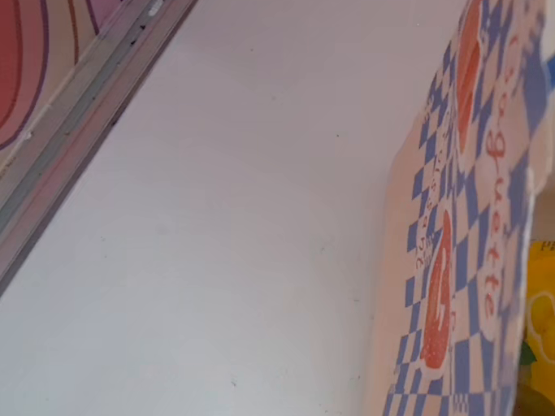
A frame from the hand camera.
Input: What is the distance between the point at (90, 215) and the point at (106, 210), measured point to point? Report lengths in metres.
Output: About 0.008 m apart.
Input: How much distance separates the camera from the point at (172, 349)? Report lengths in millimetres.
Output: Maybe 345 mm.
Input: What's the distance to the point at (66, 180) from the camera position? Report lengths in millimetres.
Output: Depth: 391 mm.
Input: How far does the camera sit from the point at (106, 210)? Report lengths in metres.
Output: 0.373 m, roughly.
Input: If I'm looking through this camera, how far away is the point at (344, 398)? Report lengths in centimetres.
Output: The point at (344, 398) sits about 32.5 cm away.
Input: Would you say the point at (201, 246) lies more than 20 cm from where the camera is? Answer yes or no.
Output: Yes
